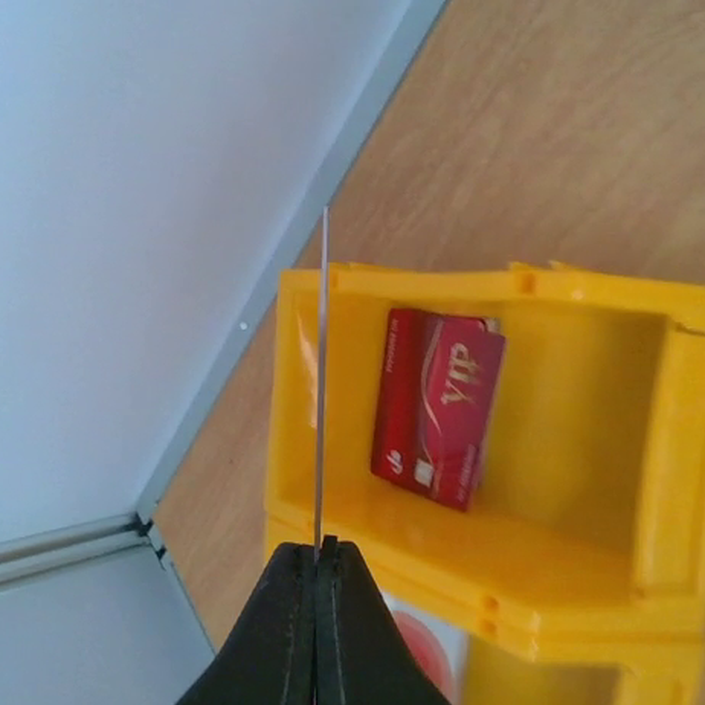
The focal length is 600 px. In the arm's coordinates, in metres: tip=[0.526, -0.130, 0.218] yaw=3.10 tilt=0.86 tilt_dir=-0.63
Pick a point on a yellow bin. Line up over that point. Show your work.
Yellow bin: pixel (577, 565)
Going straight down, the gripper lands at: (633, 455)
Error right in the image ≈ -0.023 m
Error up in the image ≈ -0.047 m
Image right, in the arm's axes = (cos(yaw), sin(yaw)) = (cos(3.10), sin(3.10)) = (-0.999, 0.042)
Image up, in the arm's axes = (-sin(yaw), cos(yaw)) = (-0.042, -0.999)
Move = error right × image right + error up × image up = -0.023 × (-0.999, 0.042) + (-0.047) × (-0.042, -0.999) = (0.025, 0.046) m
Target = tip + move = (0.526, -0.130) + (0.025, 0.046) = (0.551, -0.084) m
Distance to move = √(0.025² + 0.046²) = 0.052 m
Lined up already (within 0.02 m)? 0.052 ≥ 0.02, so no
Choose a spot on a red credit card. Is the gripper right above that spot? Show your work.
Red credit card: pixel (441, 365)
Going straight down, the gripper lands at: (633, 455)
Error right in the image ≈ -0.090 m
Error up in the image ≈ 0.029 m
Image right, in the arm's axes = (cos(yaw), sin(yaw)) = (cos(3.10), sin(3.10)) = (-0.999, 0.042)
Image up, in the arm's axes = (-sin(yaw), cos(yaw)) = (-0.042, -0.999)
Move = error right × image right + error up × image up = -0.090 × (-0.999, 0.042) + 0.029 × (-0.042, -0.999) = (0.089, -0.033) m
Target = tip + move = (0.526, -0.130) + (0.089, -0.033) = (0.615, -0.163) m
Distance to move = √(0.089² + (-0.033)²) = 0.095 m
Lined up (within 0.02 m)? 0.095 ≥ 0.02, so no
